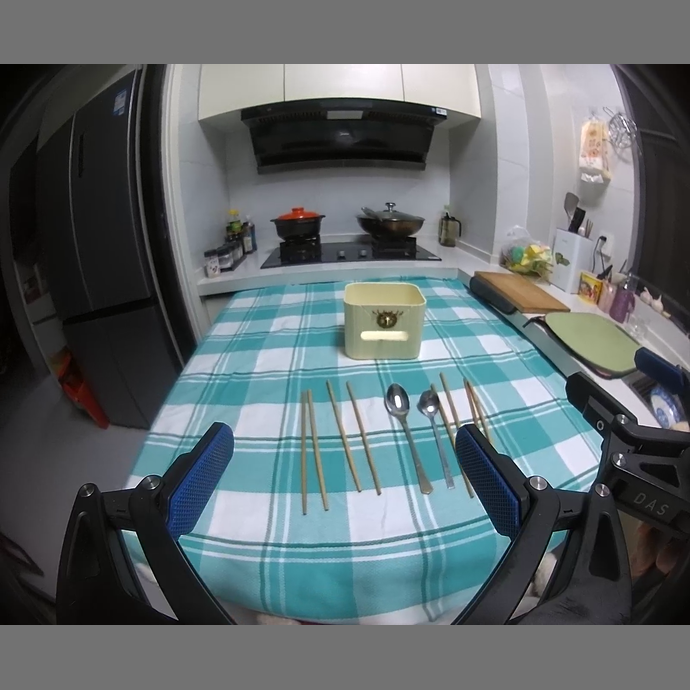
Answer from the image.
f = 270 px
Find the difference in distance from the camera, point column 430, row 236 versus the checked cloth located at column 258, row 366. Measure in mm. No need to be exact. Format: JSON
{"result_mm": 886}
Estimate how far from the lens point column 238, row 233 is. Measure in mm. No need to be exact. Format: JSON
{"result_mm": 1208}
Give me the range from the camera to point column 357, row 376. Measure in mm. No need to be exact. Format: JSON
{"result_mm": 510}
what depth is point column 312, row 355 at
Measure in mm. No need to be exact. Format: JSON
{"result_mm": 573}
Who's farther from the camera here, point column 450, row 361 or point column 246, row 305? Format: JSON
{"result": "point column 246, row 305"}
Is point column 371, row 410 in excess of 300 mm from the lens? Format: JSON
{"result": true}
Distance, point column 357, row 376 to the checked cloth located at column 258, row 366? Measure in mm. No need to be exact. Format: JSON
{"result_mm": 210}
